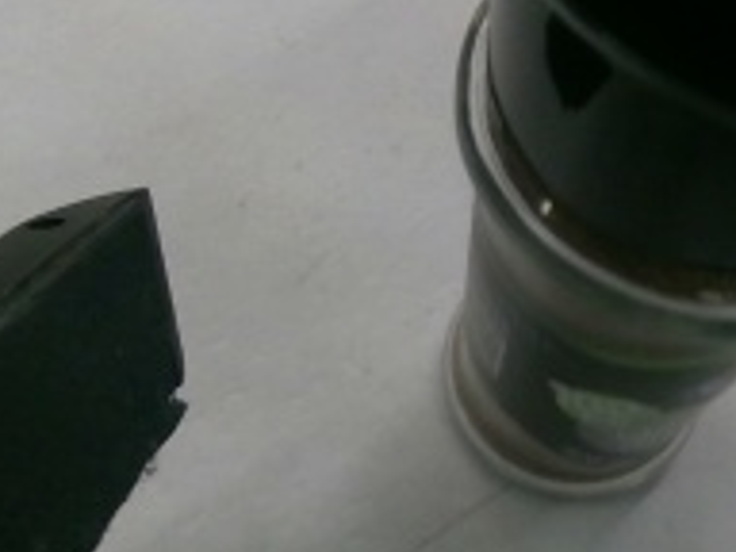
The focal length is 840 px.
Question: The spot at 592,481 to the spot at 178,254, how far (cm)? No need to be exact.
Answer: approximately 8 cm

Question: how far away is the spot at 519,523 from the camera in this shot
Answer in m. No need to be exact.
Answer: approximately 0.13 m

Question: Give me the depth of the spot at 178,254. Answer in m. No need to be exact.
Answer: approximately 0.15 m

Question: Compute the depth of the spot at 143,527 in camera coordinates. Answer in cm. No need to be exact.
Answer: approximately 13 cm

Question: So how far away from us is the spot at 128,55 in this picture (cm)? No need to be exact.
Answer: approximately 17 cm

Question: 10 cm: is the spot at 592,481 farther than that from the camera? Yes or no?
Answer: yes

